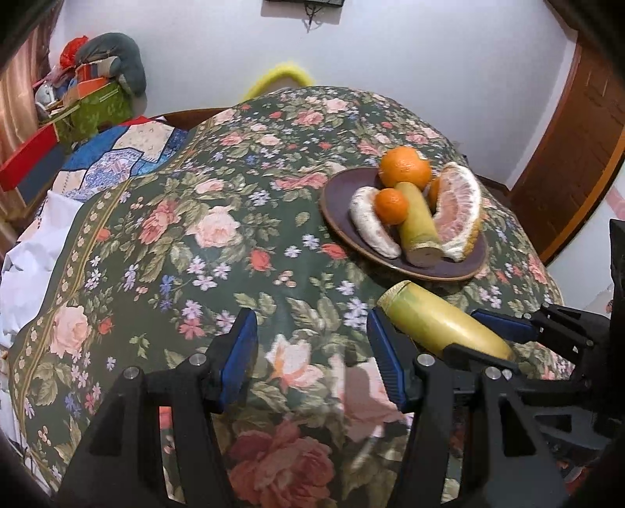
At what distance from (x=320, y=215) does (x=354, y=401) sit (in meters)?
0.161

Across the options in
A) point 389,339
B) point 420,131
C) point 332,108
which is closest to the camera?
point 389,339

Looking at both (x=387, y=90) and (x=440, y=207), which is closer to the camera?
(x=440, y=207)

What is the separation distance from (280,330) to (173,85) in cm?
154.9

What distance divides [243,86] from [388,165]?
4.184ft

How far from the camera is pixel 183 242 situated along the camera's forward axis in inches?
6.69

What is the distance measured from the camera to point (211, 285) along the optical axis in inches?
6.20

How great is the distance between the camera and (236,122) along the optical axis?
0.450 m

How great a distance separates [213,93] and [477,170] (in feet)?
6.886

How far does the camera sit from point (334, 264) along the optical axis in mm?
192

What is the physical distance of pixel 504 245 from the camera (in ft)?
0.843

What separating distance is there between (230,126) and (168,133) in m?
0.401

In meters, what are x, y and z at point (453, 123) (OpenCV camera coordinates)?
(1.002, -0.918, 1.318)

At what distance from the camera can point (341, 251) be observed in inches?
7.95

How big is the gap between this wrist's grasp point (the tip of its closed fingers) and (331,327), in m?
0.036

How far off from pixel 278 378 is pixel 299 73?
141.9 centimetres

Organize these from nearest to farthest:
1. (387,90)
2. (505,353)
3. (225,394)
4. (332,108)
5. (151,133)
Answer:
(225,394), (505,353), (332,108), (151,133), (387,90)

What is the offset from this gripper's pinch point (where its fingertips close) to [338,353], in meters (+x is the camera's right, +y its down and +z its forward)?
(0.017, 0.031, 0.016)

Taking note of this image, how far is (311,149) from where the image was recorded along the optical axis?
0.378 meters

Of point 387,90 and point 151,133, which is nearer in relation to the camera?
point 151,133

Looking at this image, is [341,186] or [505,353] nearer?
[505,353]

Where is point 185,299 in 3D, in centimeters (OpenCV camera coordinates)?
(-8.3, 3.1, 13.9)

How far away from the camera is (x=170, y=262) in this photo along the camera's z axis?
156 mm

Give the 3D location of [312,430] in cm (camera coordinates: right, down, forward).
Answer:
(0.0, 10.0, 10.8)

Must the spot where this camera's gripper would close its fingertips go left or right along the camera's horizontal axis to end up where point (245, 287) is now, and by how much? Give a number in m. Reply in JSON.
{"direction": "left", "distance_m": 0.048}

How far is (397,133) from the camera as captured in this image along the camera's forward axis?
1.552ft

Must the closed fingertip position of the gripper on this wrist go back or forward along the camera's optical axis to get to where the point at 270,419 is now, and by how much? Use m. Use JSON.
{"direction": "back", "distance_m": 0.025}
